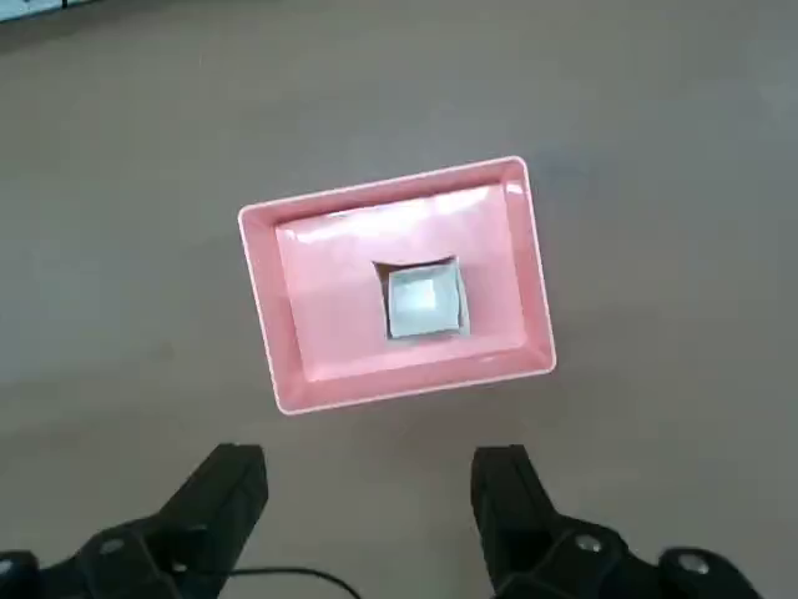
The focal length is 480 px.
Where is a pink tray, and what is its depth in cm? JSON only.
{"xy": [314, 246], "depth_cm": 63.0}
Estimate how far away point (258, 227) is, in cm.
57.6
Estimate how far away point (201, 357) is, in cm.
65.3
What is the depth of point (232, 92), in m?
0.613
